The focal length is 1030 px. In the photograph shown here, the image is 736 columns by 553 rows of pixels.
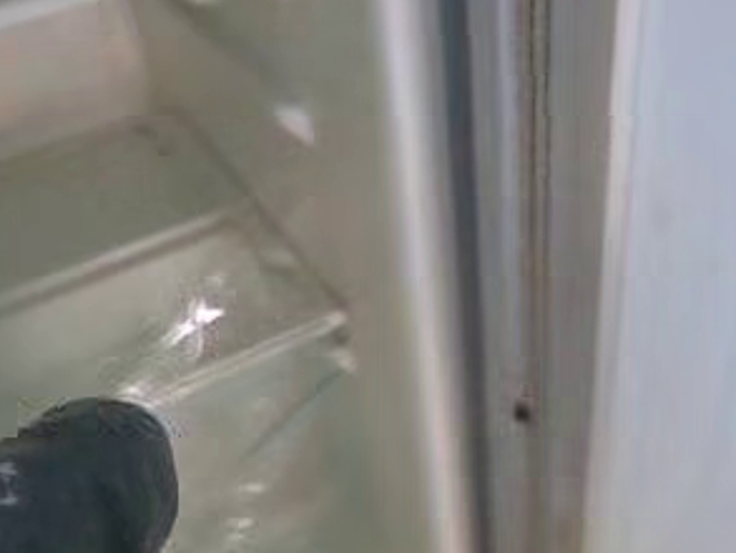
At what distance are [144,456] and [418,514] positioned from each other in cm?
41.0

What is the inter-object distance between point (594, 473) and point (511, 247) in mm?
114

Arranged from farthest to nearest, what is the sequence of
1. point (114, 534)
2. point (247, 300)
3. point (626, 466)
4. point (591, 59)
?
point (247, 300) > point (626, 466) > point (591, 59) > point (114, 534)

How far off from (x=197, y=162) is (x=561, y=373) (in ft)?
0.975

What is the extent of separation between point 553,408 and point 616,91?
15.0 centimetres

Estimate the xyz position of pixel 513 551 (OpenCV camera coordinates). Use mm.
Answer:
(69, 132, 479)

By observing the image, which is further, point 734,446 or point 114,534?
point 734,446

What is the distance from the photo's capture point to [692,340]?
341mm

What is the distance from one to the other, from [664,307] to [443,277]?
0.091 m

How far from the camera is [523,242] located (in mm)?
378

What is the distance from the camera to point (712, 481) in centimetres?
36.3

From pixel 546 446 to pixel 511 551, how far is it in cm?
8.1

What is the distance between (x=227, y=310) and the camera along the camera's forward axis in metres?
0.525

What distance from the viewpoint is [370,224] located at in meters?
0.415

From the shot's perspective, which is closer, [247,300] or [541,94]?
[541,94]

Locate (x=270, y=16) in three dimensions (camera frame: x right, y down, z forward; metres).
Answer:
(-0.037, -0.099, 0.412)

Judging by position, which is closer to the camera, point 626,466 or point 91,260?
point 626,466

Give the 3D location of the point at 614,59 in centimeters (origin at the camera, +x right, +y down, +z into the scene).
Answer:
(7.2, -6.3, 30.5)

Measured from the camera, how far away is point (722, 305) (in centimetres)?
32.1

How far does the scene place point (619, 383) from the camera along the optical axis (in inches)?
15.26

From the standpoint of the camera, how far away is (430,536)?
486 mm

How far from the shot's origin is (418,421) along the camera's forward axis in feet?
1.474

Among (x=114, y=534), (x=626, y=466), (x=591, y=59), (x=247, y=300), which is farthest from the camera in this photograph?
(x=247, y=300)
